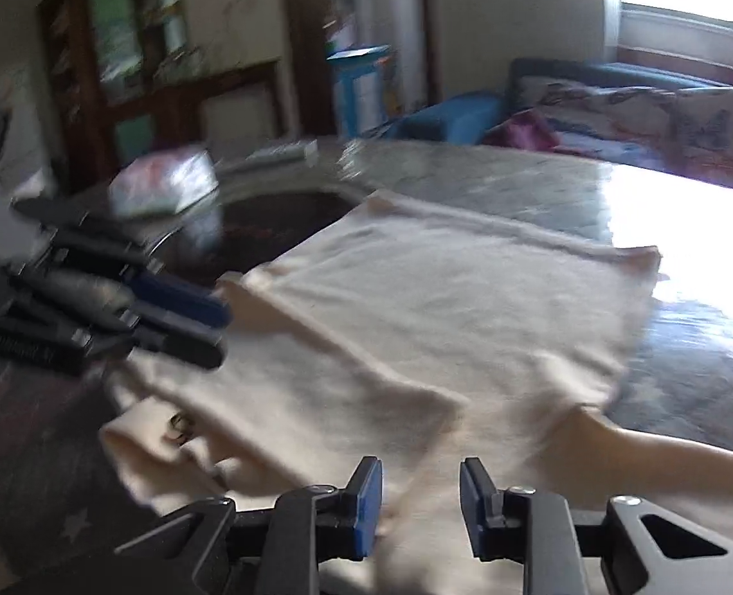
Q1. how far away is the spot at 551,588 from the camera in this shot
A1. 0.06 m

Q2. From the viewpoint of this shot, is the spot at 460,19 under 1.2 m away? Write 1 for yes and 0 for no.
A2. 0

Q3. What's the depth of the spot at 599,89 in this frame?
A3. 1.58 m

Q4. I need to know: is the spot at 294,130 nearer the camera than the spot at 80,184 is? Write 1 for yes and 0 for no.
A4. 1

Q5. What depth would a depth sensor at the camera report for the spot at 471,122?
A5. 1.54 m

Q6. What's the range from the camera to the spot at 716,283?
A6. 0.31 m

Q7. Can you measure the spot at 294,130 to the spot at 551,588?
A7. 2.87 m

